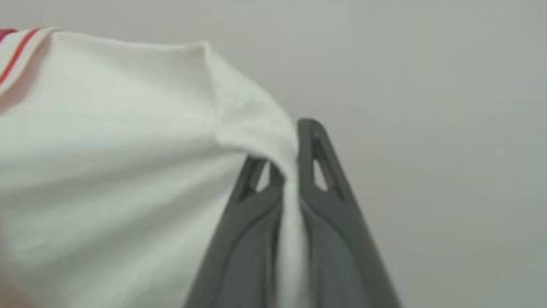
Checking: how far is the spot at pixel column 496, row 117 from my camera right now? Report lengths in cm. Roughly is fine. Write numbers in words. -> Thirty-three centimetres
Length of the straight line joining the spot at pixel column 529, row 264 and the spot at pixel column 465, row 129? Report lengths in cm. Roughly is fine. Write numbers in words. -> Fourteen centimetres
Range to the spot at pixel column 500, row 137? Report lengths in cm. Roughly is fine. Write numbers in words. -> Thirty-three centimetres
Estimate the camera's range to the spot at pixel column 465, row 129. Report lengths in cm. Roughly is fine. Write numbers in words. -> Thirty-three centimetres
